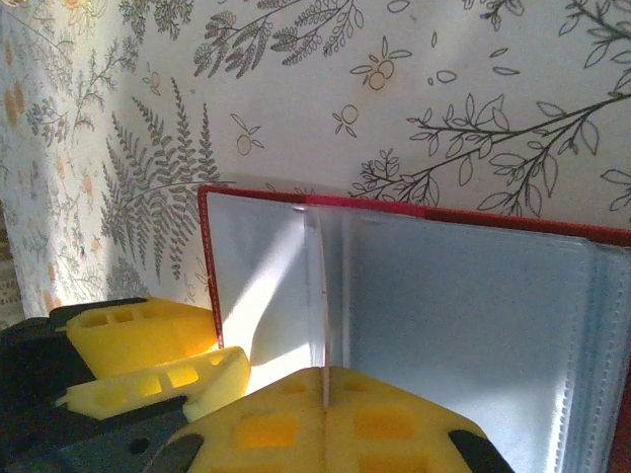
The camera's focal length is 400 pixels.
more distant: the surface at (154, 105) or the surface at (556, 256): surface at (154, 105)
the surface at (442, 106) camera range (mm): 99
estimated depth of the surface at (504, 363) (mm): 92
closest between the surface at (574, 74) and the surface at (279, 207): surface at (574, 74)
